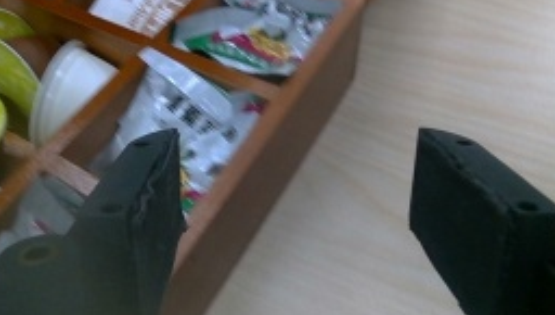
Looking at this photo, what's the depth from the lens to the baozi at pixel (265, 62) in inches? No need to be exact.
baozi not found

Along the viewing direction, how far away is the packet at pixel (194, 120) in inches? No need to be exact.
7 inches

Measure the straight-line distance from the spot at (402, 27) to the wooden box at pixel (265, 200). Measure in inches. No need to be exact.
5 inches

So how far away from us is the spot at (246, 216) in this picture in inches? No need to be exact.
7 inches

